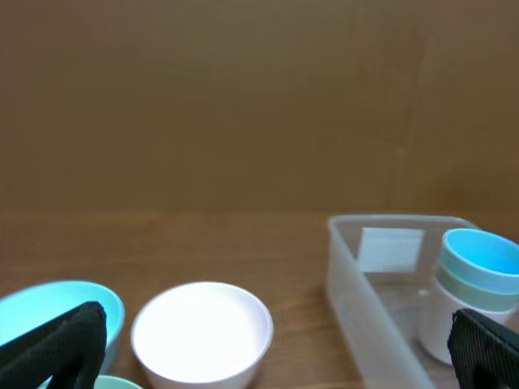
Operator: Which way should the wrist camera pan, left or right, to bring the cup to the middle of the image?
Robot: right
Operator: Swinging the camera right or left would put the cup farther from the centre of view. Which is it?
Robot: left
